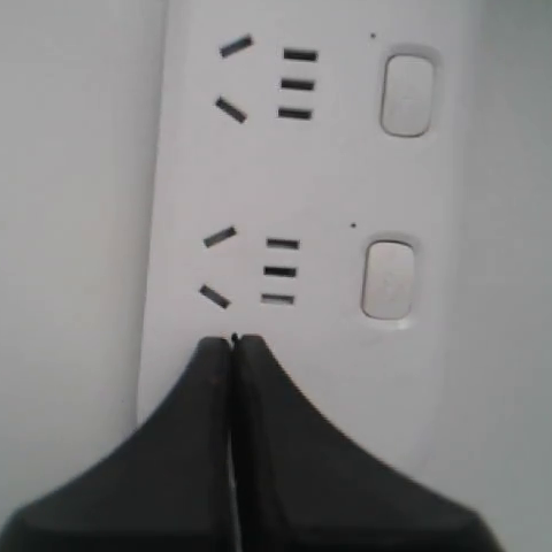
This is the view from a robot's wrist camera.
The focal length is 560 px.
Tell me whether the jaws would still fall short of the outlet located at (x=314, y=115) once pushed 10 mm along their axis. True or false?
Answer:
true
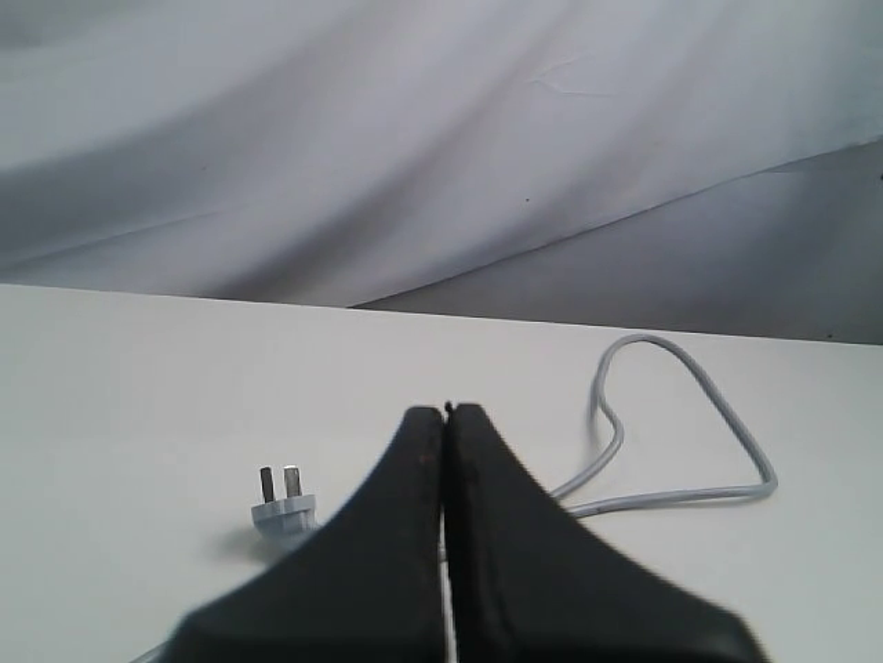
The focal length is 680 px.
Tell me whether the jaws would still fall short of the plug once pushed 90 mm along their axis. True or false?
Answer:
true
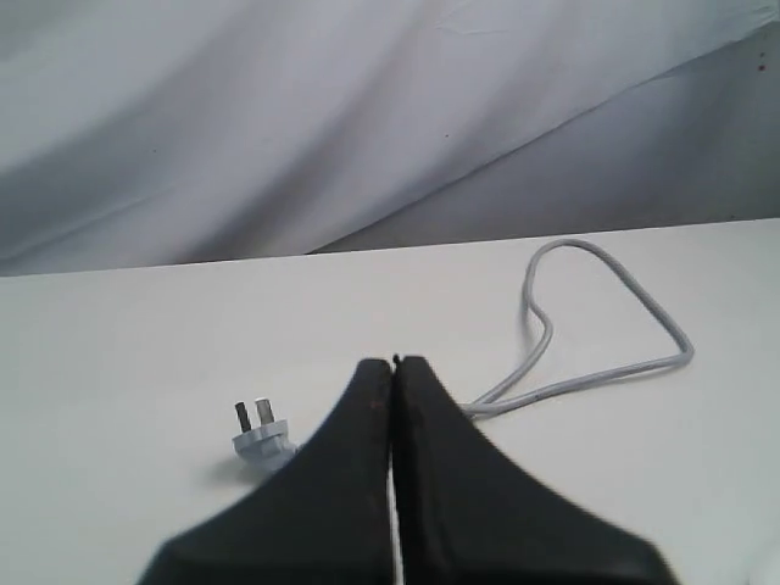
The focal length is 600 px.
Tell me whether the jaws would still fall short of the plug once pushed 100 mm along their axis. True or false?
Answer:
true
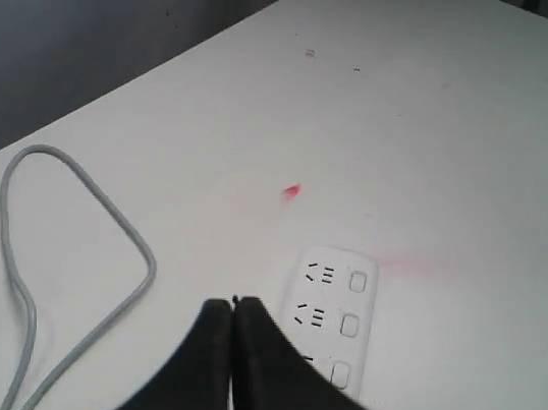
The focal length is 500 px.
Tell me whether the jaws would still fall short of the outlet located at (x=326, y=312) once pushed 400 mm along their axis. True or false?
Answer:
false
